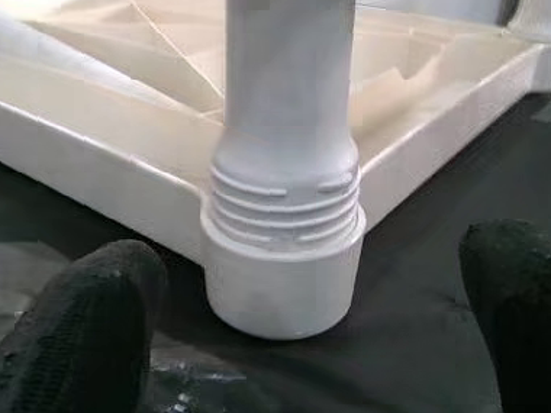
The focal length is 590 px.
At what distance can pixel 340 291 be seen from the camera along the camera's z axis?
0.725 ft

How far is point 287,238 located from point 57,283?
120 millimetres

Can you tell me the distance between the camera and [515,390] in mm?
79

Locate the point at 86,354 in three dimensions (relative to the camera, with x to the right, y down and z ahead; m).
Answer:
(-0.022, 0.017, 0.068)

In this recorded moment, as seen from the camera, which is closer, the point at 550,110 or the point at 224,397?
the point at 224,397

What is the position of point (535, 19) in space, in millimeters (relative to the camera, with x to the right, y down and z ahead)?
(213, -153, 478)

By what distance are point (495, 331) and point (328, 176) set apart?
114 mm

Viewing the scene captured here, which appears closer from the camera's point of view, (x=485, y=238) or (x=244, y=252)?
(x=485, y=238)

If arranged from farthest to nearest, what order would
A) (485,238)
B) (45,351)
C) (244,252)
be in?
(244,252) > (485,238) > (45,351)

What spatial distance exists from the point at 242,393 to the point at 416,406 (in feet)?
0.197

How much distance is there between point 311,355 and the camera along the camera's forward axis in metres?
0.221

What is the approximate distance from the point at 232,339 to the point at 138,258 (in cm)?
13.9

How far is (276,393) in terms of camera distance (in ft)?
0.676

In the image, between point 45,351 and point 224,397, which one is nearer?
point 45,351

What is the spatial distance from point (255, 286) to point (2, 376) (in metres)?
0.147

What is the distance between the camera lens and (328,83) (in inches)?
7.06

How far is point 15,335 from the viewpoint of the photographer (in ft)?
0.233

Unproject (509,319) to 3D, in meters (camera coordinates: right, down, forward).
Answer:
(0.031, 0.015, 0.078)

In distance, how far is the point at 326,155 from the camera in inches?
7.53

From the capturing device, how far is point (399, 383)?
21.2 cm

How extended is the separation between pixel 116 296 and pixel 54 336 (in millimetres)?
12

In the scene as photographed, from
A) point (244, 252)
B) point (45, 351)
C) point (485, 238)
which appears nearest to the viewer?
point (45, 351)

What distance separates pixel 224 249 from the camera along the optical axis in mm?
205
